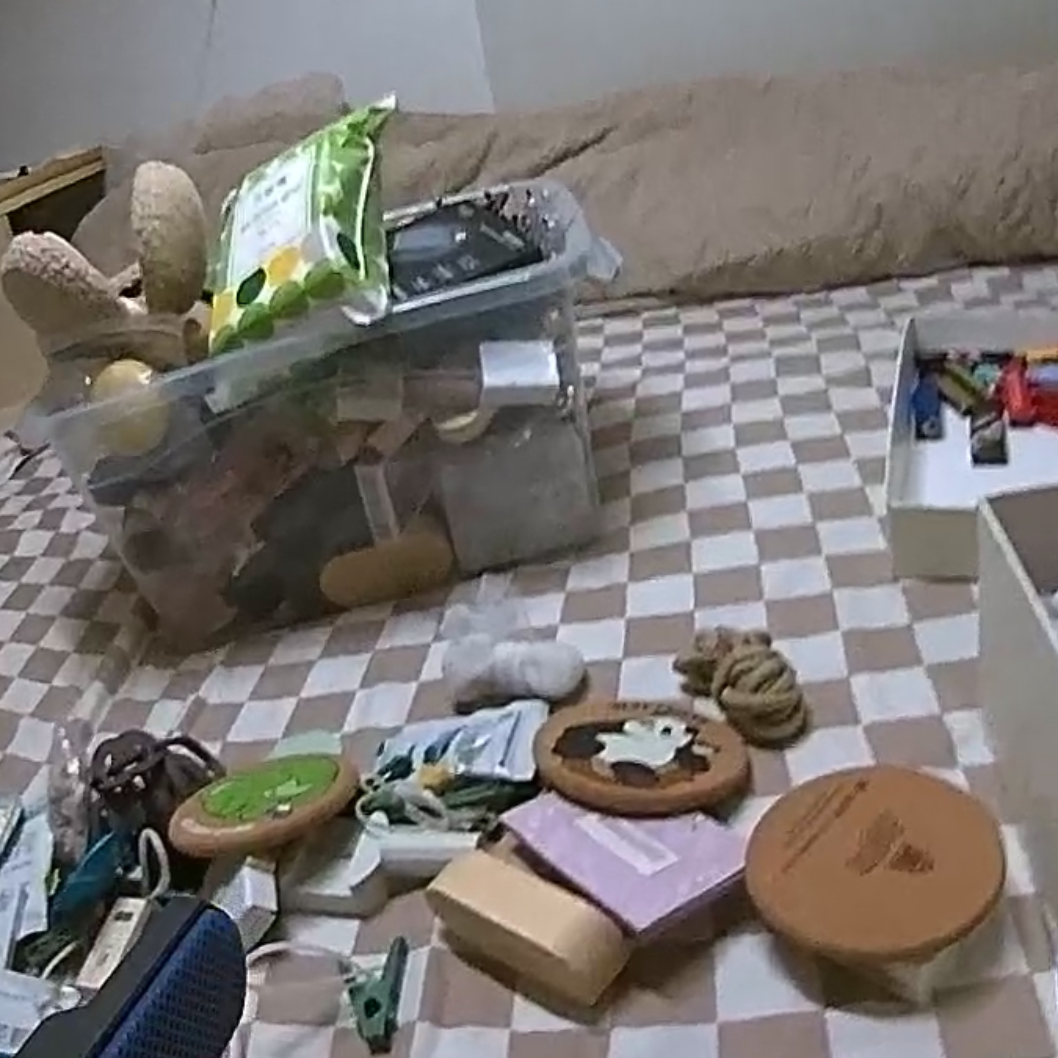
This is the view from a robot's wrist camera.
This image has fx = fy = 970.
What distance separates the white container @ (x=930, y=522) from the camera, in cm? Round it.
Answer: approximately 52 centimetres
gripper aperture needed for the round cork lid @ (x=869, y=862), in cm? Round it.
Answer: approximately 10 centimetres
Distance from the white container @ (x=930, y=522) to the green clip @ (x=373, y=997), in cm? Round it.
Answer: approximately 37 centimetres
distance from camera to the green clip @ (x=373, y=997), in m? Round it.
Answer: approximately 0.35 metres
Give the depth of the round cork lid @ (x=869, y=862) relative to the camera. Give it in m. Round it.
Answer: approximately 0.34 metres
